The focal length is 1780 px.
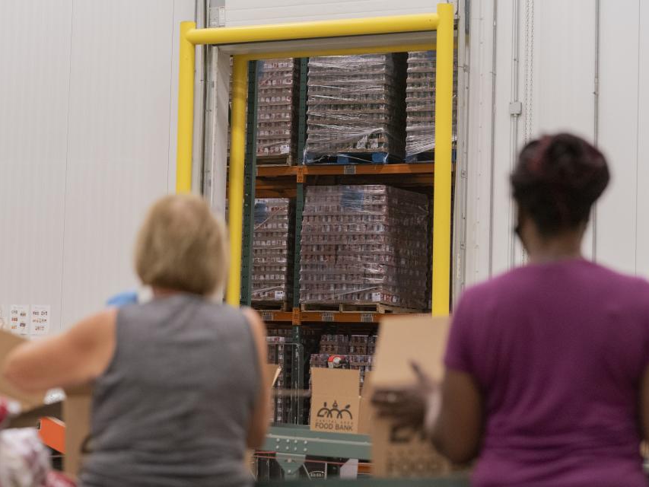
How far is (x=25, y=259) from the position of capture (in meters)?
11.1

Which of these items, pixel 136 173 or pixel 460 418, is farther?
pixel 136 173

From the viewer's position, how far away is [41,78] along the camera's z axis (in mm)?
11188

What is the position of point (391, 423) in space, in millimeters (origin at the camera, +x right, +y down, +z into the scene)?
(150, 404, 3992)

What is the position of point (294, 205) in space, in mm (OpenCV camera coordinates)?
(-245, -317, 14687)

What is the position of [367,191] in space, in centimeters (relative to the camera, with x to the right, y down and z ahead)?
(32, -39, 1335)

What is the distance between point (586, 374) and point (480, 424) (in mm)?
296

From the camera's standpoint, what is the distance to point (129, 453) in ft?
11.2

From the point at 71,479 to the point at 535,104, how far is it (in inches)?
225

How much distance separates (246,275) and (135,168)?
178 centimetres

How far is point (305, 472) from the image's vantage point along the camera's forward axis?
487 inches

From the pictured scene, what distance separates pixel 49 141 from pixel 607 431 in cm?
822

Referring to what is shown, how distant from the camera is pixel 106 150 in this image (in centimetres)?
1089

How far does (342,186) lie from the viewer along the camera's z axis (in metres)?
13.7

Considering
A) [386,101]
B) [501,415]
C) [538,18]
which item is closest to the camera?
[501,415]

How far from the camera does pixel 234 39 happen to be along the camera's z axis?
10257 millimetres

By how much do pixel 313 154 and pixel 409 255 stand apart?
1.08m

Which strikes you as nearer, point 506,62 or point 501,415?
point 501,415

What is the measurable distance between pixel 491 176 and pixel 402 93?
177 inches

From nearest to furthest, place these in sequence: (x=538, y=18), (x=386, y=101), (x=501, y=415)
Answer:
(x=501, y=415) < (x=538, y=18) < (x=386, y=101)

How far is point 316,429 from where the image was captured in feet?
30.3

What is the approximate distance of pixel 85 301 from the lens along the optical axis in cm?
1076

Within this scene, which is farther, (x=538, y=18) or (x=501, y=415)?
(x=538, y=18)
